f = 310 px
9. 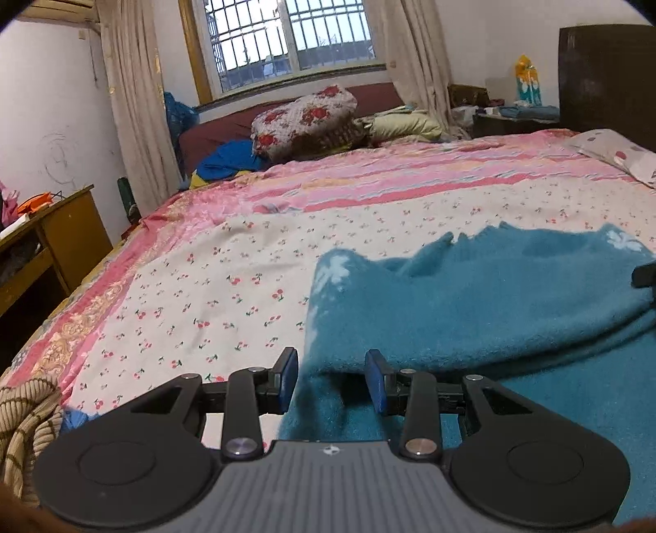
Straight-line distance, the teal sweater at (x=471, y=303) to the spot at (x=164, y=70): two hundred fifty-three centimetres.
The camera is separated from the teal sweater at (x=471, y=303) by twenty-one centimetres.
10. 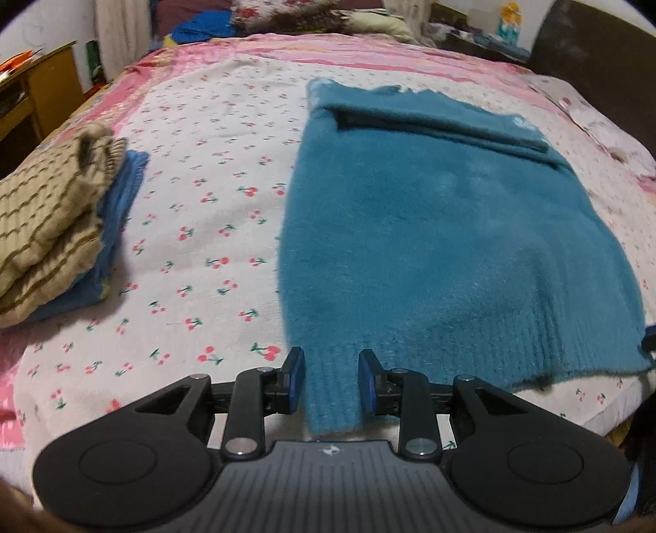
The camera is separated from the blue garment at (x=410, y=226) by twenty-three centimetres.
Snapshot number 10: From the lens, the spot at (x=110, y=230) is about twenty-two centimetres away.
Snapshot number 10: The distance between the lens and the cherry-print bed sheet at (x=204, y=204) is twenty-six centimetres.
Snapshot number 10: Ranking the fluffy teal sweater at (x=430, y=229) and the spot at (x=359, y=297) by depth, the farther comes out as the fluffy teal sweater at (x=430, y=229).
